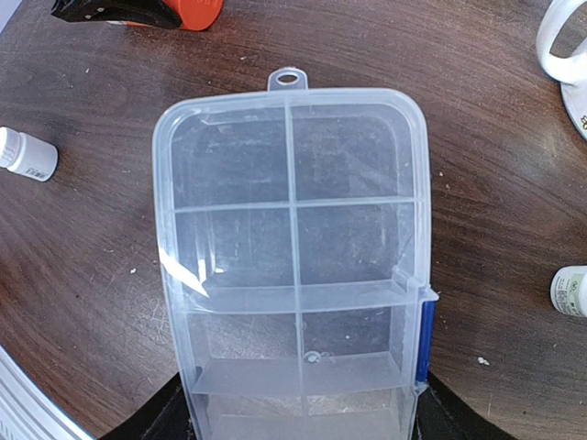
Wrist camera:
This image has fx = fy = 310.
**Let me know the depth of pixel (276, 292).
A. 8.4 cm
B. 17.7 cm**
A

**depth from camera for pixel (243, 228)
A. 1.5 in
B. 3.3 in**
B

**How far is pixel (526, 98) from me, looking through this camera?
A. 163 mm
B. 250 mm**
A

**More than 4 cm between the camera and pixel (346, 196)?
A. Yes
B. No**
A

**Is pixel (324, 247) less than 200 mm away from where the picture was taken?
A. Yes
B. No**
A

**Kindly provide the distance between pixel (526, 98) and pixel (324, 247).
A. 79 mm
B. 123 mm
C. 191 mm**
C

